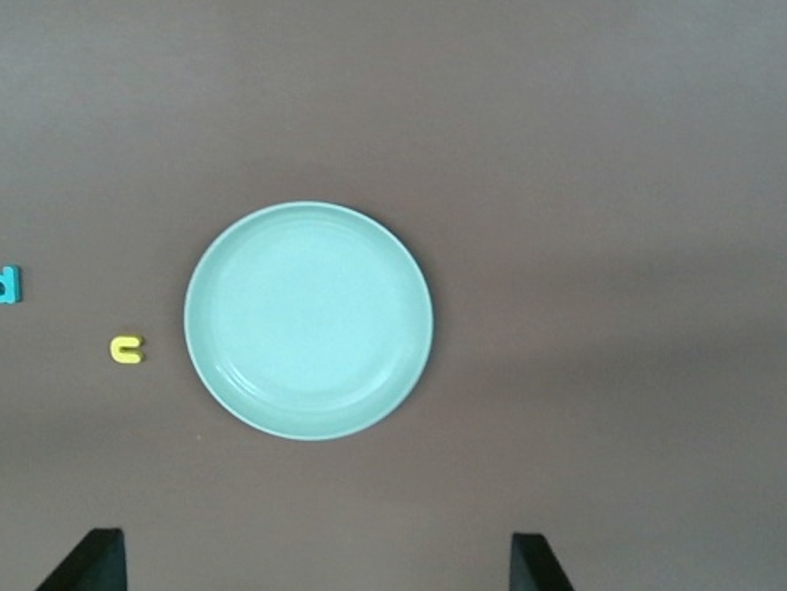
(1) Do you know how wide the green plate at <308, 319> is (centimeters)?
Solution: 20.1
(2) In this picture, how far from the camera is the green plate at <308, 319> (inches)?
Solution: 21.5
